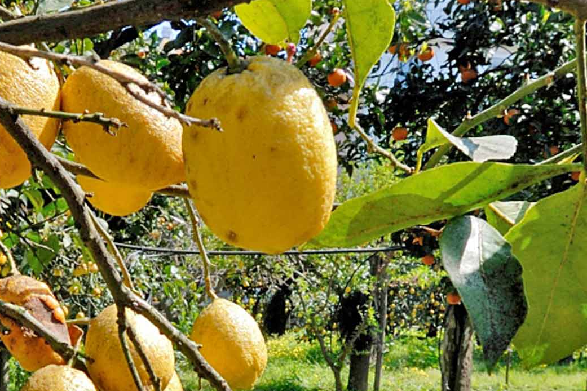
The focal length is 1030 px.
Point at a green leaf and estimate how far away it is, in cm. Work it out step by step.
Position in the image: (429, 200)
Endpoints: (309, 244), (578, 165)
Size in pixels = sqrt((578 - 309)^2 + (244 - 165)^2) = 280 px
True size ≈ 13.5 cm
Distance = focal length * true size / size in pixels = 1030 * 13.5 / 280 = 49.7 cm
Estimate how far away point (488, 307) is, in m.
0.465
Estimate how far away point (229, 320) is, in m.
0.708
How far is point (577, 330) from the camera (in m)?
0.472
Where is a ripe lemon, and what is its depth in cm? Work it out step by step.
Position in the image: (262, 156)
Endpoints: (251, 59), (274, 253)
Size in pixels = sqrt((274 - 251)^2 + (253 - 59)^2) = 195 px
True size ≈ 8.8 cm
Distance = focal length * true size / size in pixels = 1030 * 8.8 / 195 = 46.5 cm
